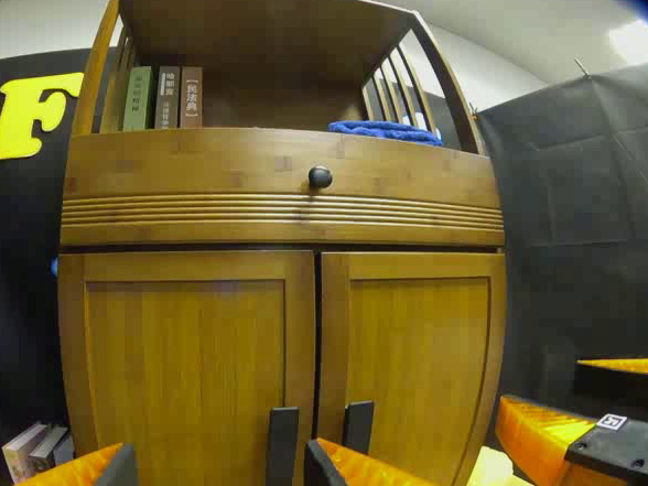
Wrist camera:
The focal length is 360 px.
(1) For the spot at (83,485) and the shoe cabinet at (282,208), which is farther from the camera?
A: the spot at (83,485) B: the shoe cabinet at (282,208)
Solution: B
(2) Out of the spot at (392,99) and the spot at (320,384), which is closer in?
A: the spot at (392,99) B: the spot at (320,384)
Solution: B
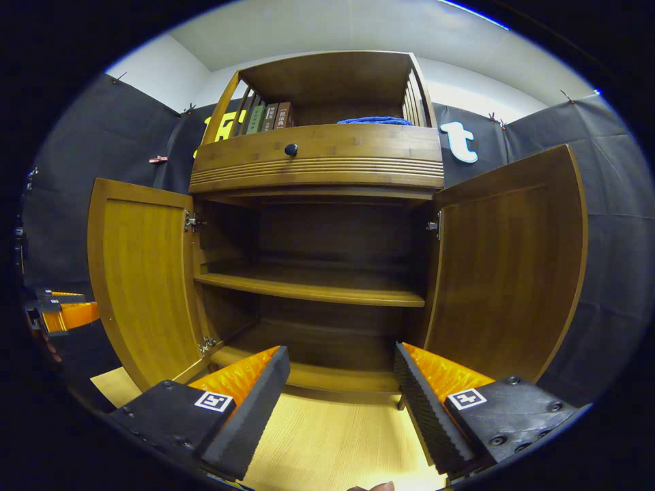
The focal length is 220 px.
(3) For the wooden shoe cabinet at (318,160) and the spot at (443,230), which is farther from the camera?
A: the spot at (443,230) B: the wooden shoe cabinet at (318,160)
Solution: B
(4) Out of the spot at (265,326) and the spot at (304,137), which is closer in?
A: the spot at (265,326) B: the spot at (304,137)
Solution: B
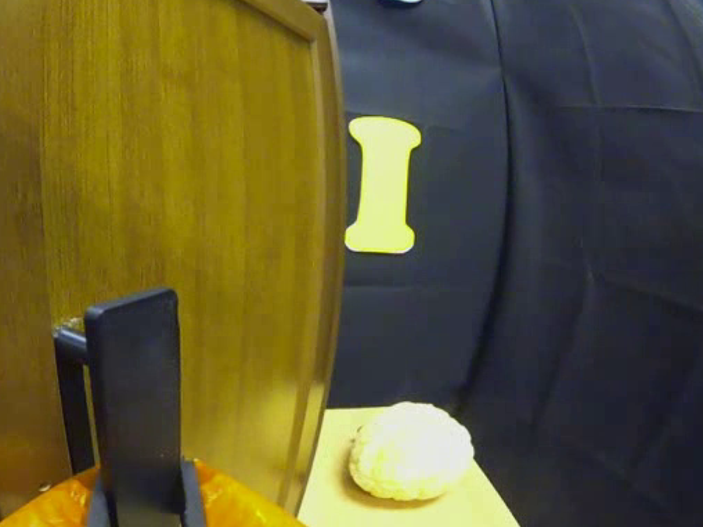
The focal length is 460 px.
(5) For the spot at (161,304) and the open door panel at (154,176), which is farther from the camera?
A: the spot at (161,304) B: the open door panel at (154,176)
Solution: B
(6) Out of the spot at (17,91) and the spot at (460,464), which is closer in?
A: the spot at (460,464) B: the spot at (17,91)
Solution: B
